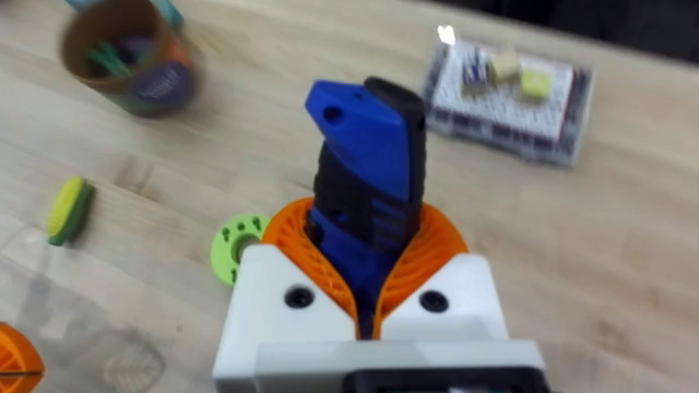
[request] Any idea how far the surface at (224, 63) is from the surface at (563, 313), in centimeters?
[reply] 55.5 centimeters
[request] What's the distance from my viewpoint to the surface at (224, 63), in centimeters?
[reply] 60.0 centimeters
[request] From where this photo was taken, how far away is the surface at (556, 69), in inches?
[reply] 19.2 inches
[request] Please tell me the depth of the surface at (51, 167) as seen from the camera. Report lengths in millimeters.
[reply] 564 millimeters
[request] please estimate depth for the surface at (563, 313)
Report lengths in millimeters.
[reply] 420 millimeters
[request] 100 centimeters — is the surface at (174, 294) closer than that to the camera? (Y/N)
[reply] Y
